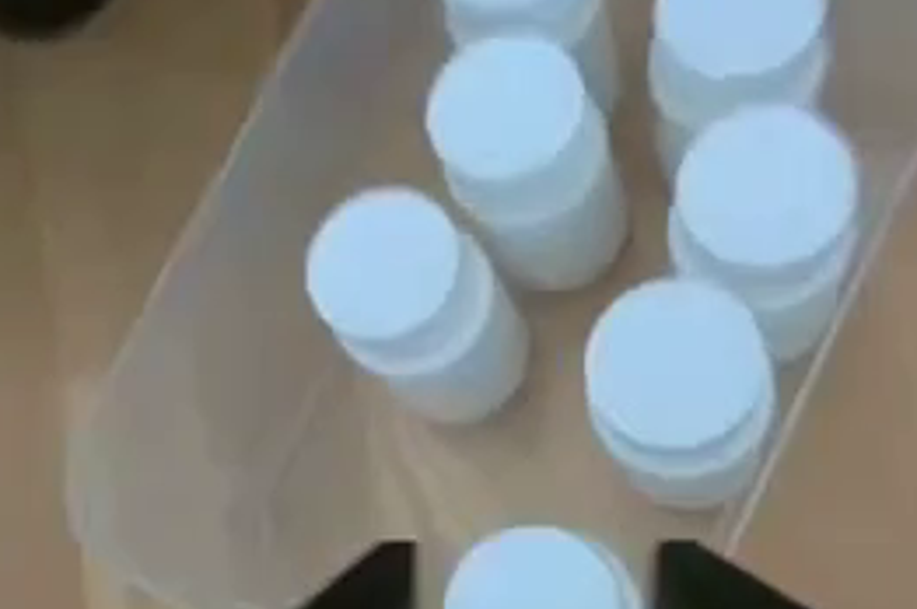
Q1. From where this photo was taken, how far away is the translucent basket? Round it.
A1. approximately 33 centimeters

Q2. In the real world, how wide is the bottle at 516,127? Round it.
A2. approximately 4 centimeters

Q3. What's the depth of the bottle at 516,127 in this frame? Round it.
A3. approximately 25 centimeters

